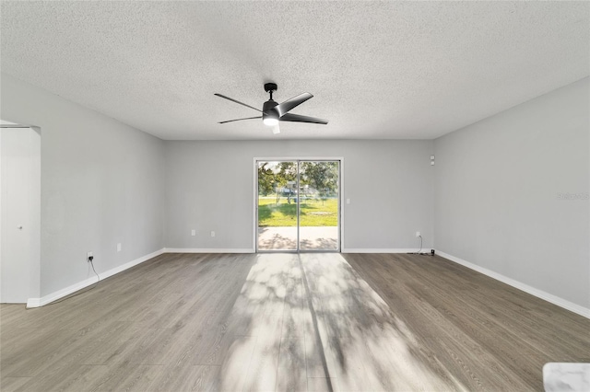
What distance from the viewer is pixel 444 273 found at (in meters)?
3.85

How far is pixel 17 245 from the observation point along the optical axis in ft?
9.11

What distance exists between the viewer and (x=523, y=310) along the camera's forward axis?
2.60 m

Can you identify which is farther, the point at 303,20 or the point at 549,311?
the point at 549,311

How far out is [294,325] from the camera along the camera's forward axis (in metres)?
2.32

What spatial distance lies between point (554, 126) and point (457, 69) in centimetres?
164

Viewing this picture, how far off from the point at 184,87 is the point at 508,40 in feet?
10.2

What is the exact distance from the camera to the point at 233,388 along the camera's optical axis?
1.55 m

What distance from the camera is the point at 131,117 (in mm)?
3783

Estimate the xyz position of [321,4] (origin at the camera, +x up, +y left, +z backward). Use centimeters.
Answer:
(127, -17, -156)

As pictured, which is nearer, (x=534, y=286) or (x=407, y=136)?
(x=534, y=286)

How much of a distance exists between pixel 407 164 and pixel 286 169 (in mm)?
2723

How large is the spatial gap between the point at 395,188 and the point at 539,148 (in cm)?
247

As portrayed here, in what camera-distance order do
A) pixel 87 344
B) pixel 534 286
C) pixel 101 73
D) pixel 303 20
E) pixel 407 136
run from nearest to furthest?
pixel 303 20
pixel 87 344
pixel 101 73
pixel 534 286
pixel 407 136

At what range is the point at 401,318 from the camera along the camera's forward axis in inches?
95.5

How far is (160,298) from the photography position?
2926 mm

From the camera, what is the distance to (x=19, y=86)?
2.55 meters

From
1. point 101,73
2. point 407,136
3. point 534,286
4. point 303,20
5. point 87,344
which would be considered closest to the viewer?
point 303,20

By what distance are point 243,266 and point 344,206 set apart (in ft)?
8.13

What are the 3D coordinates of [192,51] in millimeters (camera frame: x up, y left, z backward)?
(1267, 897, -2061)

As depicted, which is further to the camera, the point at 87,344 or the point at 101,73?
the point at 101,73

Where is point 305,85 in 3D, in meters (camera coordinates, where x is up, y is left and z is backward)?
(1.25, -0.12, -2.66)

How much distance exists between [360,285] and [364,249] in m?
2.00
